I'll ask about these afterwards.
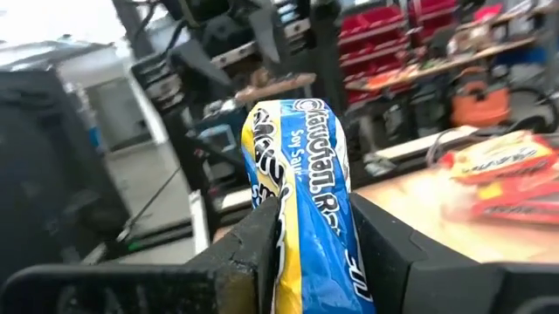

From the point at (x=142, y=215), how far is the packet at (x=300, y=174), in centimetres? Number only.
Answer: 360
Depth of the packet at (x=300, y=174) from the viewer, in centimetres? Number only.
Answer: 10
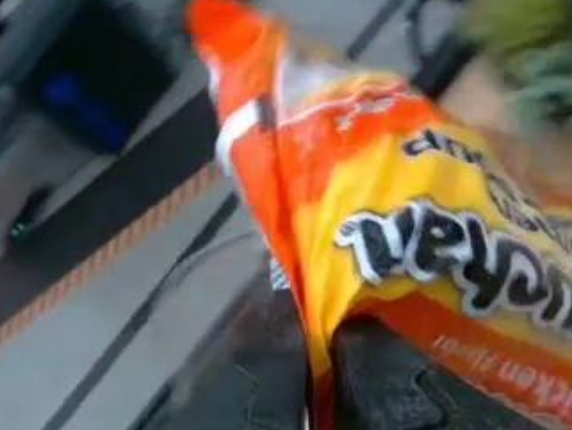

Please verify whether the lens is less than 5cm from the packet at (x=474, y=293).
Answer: No.
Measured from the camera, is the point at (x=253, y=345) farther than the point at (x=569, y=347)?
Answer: No.
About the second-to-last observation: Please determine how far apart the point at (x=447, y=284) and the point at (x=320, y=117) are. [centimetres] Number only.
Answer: 8
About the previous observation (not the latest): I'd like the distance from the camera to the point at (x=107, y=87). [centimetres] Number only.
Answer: 460
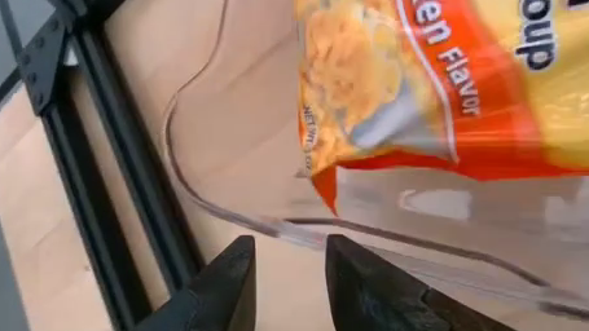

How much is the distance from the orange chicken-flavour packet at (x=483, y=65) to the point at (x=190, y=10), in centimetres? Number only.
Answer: 21
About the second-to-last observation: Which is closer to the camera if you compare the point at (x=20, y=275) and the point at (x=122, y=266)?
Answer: point at (x=122, y=266)
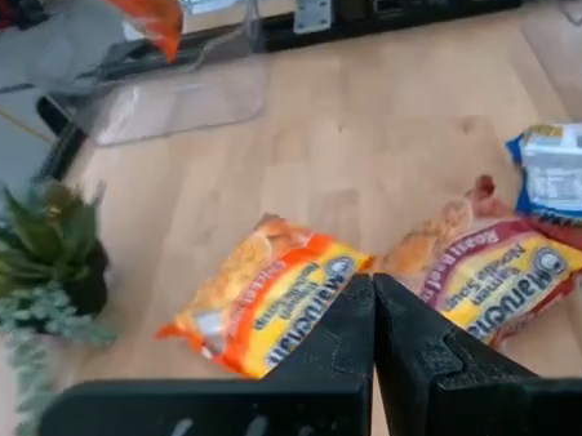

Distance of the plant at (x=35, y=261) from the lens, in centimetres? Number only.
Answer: 32
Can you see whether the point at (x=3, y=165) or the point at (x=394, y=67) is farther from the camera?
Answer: point at (x=3, y=165)
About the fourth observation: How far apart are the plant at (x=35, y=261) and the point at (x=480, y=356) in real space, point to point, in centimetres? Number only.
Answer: 33
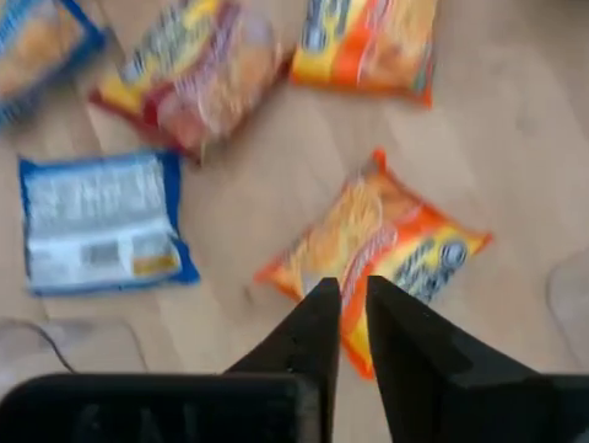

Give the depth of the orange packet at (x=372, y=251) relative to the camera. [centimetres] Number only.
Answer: 29
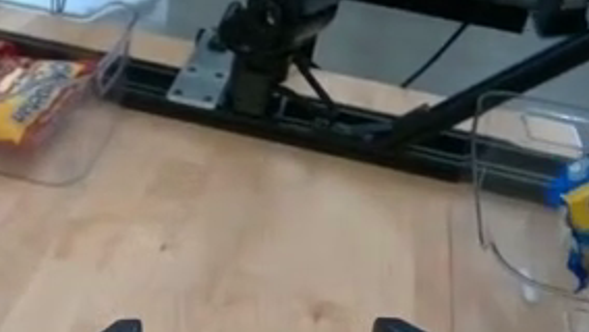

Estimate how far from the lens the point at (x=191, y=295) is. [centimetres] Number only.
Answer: 48
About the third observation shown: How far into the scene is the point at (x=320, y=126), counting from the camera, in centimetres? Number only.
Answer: 15
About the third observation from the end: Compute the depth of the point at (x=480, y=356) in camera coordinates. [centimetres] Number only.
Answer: 6
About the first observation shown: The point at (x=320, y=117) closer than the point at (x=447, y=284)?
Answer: No.
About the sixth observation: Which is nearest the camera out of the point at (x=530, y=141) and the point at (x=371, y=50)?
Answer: point at (x=530, y=141)
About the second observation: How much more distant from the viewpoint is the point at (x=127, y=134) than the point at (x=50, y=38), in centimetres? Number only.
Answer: 33
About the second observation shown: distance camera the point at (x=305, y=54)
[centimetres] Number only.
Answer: 12
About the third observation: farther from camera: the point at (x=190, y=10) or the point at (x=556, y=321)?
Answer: point at (x=190, y=10)
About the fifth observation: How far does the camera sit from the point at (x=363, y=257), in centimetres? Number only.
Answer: 29
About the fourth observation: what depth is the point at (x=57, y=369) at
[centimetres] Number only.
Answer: 35
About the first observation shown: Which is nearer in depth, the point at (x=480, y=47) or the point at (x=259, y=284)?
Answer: point at (x=259, y=284)
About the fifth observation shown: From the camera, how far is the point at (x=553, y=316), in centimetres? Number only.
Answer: 30
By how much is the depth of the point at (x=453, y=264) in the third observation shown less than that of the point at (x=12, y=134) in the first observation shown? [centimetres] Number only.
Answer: 209
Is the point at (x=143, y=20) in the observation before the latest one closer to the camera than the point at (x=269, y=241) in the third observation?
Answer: No.
